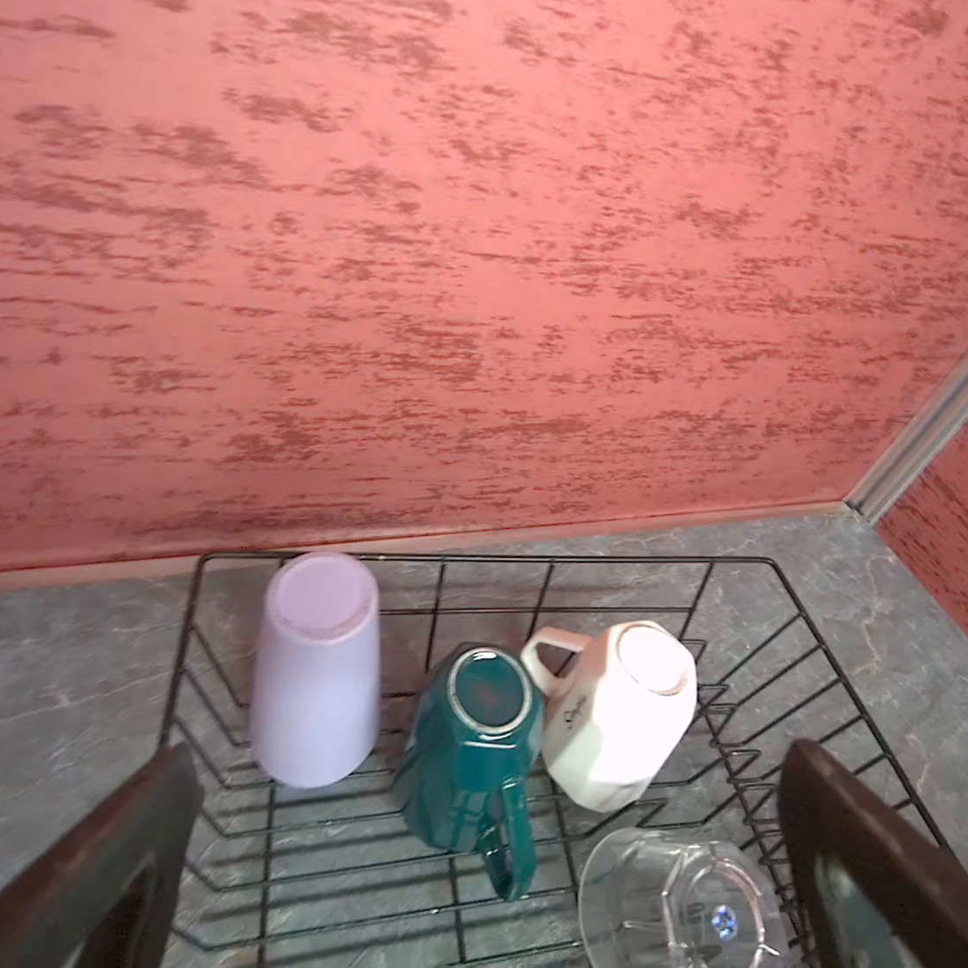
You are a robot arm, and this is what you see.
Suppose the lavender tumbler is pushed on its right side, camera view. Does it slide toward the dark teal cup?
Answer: no
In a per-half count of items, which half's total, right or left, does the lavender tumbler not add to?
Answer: right
